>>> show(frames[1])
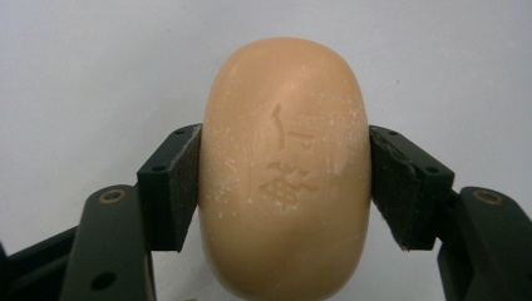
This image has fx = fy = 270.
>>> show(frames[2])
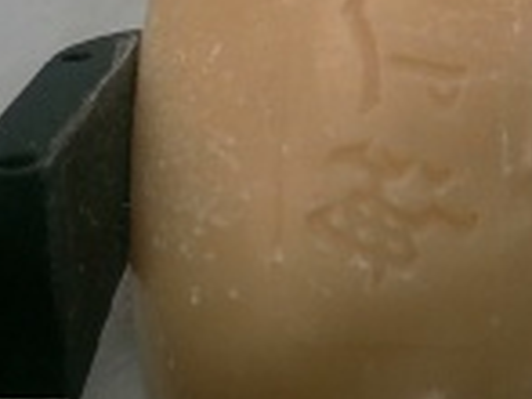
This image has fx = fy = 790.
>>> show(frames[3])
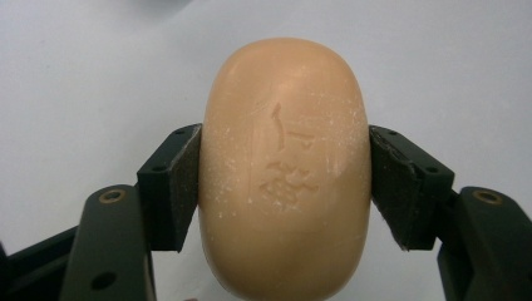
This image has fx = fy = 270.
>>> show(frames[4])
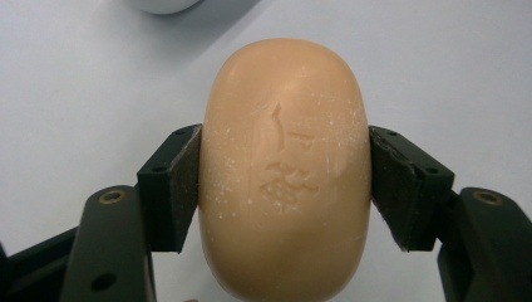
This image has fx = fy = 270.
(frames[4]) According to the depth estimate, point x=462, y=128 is 7.3in from the camera.
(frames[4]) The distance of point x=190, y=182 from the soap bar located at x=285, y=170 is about 1.2in.
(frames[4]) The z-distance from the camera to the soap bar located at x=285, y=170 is 3.2in.
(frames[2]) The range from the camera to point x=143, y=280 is 3.6in.
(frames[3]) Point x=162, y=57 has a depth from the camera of 7.7in.
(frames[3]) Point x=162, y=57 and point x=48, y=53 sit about 3.3in from each other.
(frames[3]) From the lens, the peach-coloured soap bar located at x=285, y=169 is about 3.2in away.
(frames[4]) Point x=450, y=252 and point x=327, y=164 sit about 1.5in from each other.
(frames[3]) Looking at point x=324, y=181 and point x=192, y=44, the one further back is point x=192, y=44.
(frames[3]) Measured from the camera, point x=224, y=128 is 3.5in away.
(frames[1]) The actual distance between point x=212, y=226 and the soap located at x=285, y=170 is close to 1.2in.
